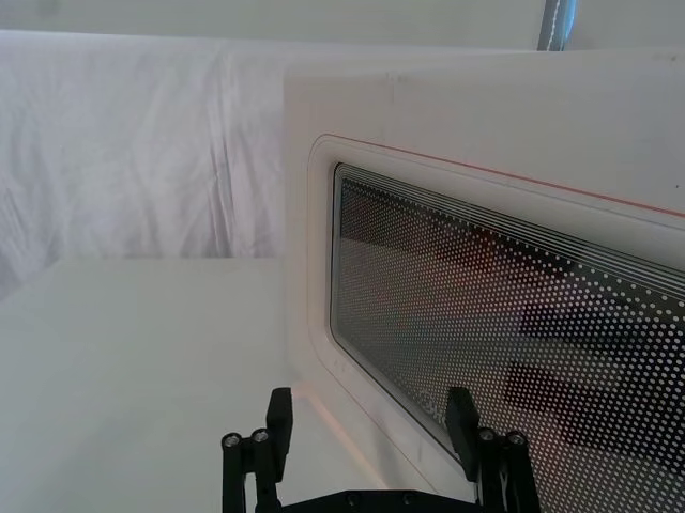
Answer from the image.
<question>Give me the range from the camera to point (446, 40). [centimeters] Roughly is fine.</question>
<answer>85 centimeters.</answer>
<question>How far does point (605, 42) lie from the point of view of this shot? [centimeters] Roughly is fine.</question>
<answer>88 centimeters.</answer>
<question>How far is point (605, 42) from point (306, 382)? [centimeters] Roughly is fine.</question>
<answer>96 centimeters.</answer>
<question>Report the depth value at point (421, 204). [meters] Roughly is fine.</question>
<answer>0.20 meters.</answer>
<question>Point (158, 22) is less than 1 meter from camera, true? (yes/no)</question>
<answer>Yes.</answer>
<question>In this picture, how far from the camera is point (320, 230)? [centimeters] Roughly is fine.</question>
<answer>28 centimeters.</answer>
